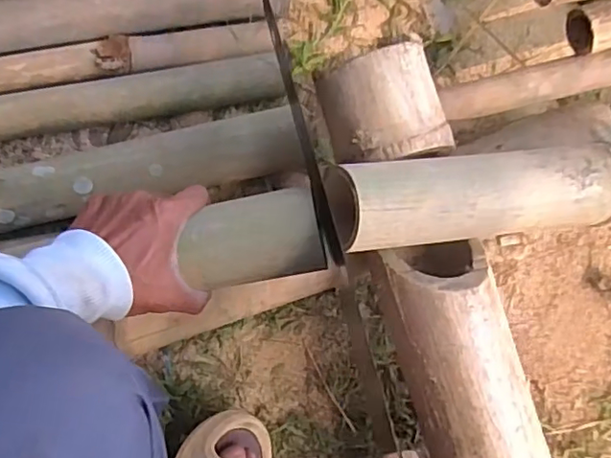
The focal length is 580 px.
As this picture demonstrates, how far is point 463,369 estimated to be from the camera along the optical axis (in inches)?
18.83

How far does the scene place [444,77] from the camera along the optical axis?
696 mm

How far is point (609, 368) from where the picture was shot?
2.198 feet

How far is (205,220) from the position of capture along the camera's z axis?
1.412 feet

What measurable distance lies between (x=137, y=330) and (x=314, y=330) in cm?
19.8

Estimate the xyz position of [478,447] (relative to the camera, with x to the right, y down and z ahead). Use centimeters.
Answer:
(13.1, 17.6, 48.1)

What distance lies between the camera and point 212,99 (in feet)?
2.039

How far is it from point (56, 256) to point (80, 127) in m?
0.277

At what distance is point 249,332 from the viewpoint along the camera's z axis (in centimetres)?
61.4

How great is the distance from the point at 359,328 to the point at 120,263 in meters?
0.312

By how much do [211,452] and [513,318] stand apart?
1.158ft

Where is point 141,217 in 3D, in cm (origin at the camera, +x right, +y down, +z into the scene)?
(-12.0, -0.7, 40.8)

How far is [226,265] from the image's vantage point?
0.439 m

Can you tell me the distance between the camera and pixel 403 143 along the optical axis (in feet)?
1.563

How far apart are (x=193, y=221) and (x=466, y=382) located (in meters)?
0.247

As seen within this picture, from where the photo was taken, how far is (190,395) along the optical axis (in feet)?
1.931

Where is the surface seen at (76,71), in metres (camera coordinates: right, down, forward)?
(-0.243, -0.164, 0.600)
